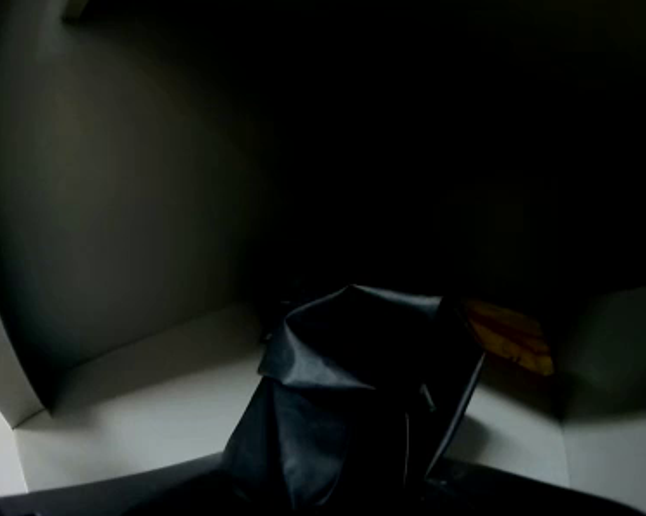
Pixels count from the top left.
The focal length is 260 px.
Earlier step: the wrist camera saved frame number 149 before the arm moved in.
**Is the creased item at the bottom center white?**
No, it's black.

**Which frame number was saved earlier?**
The saved frame was number 149.

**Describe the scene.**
The view looks into a dim space with pale surfaces and a very dark back. A creased, slightly shiny black item is at the bottom center. A patterned orange-brown item lies partly hidden behind it on the right.

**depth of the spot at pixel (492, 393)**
16.6 cm

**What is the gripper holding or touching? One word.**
Unclear

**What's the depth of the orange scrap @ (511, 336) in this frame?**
21.9 cm

